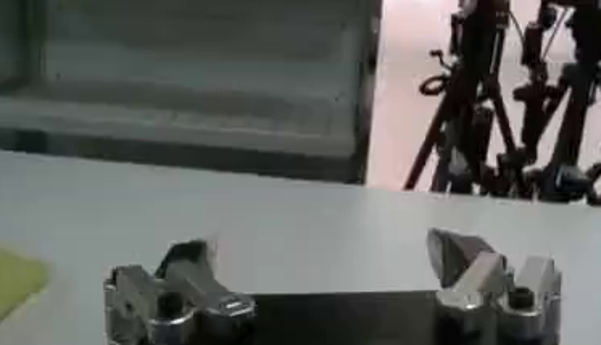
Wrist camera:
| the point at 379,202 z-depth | 61.3 cm. |
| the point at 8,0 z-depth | 137.5 cm. |
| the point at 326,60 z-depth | 141.8 cm. |
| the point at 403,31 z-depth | 149.6 cm. |
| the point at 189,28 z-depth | 143.2 cm. |
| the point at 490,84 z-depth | 105.5 cm. |
